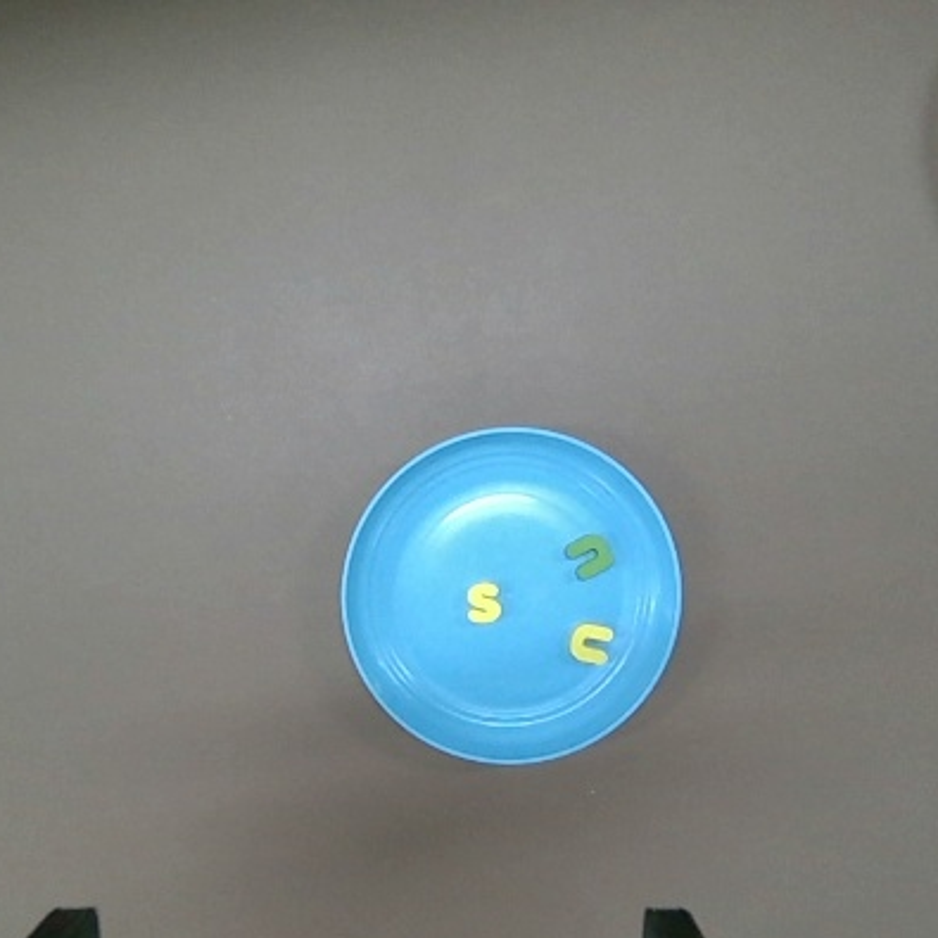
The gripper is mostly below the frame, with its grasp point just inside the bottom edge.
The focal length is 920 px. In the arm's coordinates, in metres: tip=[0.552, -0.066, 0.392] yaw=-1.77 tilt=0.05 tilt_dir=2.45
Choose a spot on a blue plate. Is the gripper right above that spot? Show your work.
Blue plate: pixel (447, 525)
Where the gripper would land: (432, 597)
Offset right in the picture: about 0.010 m
Offset up in the picture: about 0.043 m
Picture right, in the arm's axes = (cos(yaw), sin(yaw)) = (cos(-1.77), sin(-1.77)) = (-0.198, -0.980)
Picture up, in the arm's axes = (-sin(yaw), cos(yaw)) = (0.980, -0.198)
Move = offset right * picture right + offset up * picture up = 0.010 * (-0.198, -0.980) + 0.043 * (0.980, -0.198) = (0.040, -0.018) m
Target = tip + move = (0.552, -0.066) + (0.040, -0.018) = (0.592, -0.084) m
Length of the move = sqrt(0.040^2 + (-0.018)^2) = 0.044 m
Lined up (within 0.02 m)? 0.044 >= 0.02, so no
